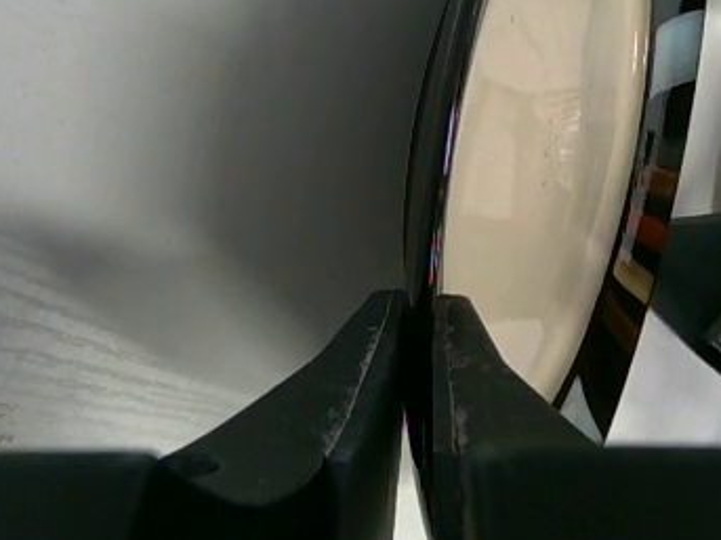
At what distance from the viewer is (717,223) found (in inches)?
12.28

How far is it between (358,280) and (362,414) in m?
0.118

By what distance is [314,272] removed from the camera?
19.9 cm

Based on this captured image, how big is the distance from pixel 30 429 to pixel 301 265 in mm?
66

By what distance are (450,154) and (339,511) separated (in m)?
0.066

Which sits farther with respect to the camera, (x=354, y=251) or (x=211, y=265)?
(x=354, y=251)

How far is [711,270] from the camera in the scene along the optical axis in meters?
0.314

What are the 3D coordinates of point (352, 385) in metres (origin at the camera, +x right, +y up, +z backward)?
(-0.001, -0.014, -0.100)

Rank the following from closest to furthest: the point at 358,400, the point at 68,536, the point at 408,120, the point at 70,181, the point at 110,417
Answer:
1. the point at 68,536
2. the point at 358,400
3. the point at 70,181
4. the point at 110,417
5. the point at 408,120

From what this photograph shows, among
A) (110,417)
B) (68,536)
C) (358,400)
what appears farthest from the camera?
(110,417)

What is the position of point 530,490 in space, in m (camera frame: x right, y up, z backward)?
(0.008, -0.010, -0.038)

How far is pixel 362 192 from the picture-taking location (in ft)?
0.657

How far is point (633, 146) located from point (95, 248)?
18.6 centimetres

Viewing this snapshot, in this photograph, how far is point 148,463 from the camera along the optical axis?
0.141 ft

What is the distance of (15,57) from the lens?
13.1cm

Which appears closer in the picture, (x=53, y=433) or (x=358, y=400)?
(x=358, y=400)

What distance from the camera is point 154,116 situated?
152 mm

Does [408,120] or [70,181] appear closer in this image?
[70,181]

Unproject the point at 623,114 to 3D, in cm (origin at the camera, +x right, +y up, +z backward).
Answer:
(8.6, 5.1, -25.8)

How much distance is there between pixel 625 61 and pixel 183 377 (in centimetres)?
16.3

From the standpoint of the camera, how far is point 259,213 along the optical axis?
0.179 metres

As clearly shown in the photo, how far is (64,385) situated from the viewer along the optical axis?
161 millimetres

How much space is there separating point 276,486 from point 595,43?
0.201m
